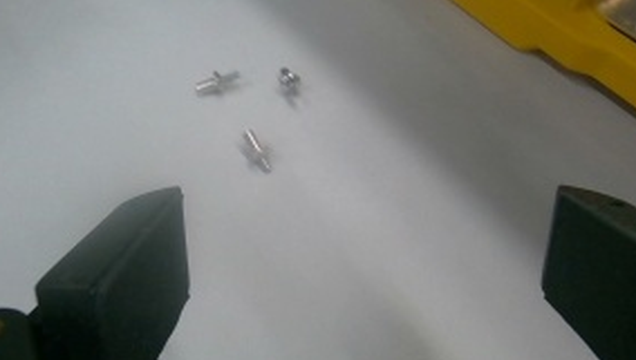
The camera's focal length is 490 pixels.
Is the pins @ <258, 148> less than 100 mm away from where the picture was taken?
No
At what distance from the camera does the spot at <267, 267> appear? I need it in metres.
~0.168 m
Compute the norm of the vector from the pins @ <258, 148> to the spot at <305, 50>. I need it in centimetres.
~6.0 cm
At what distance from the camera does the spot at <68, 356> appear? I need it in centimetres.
~6.5 cm
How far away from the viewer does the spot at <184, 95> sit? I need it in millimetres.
~212 mm
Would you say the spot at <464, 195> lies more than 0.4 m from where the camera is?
No
